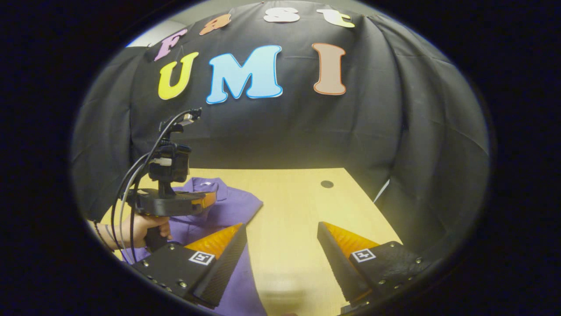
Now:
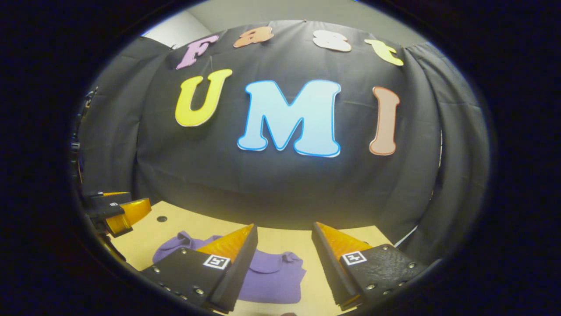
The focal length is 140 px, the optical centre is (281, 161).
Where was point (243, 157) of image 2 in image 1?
[211, 110]
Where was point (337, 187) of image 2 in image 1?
[288, 123]
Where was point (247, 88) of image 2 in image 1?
[210, 62]
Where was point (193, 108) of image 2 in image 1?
[171, 85]
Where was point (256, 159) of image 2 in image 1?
[221, 108]
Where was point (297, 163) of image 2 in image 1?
[251, 105]
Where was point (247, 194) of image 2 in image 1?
[218, 139]
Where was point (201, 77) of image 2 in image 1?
[175, 62]
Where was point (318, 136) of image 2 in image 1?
[264, 83]
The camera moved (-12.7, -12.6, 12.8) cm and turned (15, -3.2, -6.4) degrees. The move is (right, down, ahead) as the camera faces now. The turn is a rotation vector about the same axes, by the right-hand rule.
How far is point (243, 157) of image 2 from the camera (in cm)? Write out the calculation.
Match in image 1: (211, 110)
Lens distortion: too large to triangulate
Depth ≈ 50.0 cm
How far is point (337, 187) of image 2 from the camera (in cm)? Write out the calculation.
Match in image 1: (288, 123)
Lens distortion: too large to triangulate
Depth ≈ 47.0 cm
